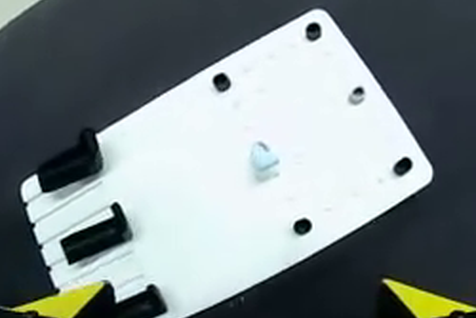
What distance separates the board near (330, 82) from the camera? Roughly 29.1 cm
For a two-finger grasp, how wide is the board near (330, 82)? Roughly 15.8 cm
